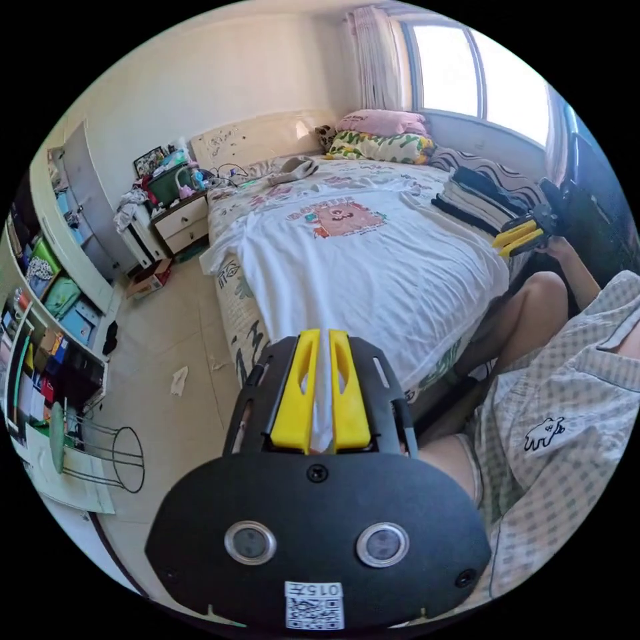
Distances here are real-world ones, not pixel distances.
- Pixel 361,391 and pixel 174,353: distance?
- 1275 millimeters
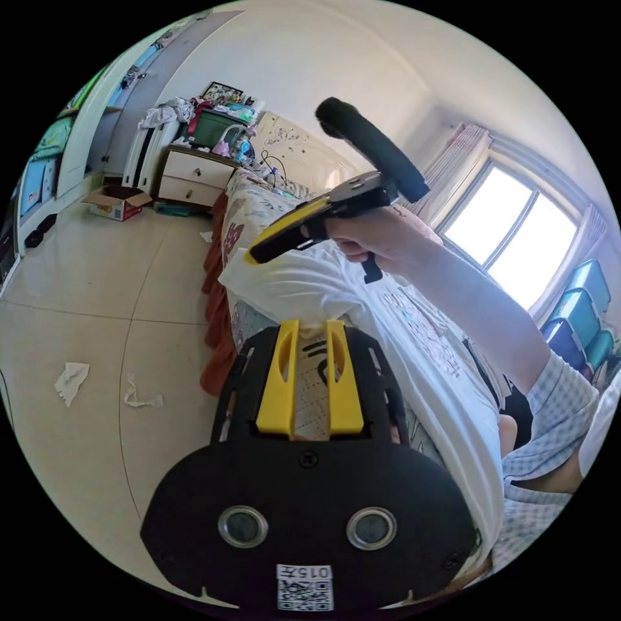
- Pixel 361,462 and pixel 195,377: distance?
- 634 millimeters
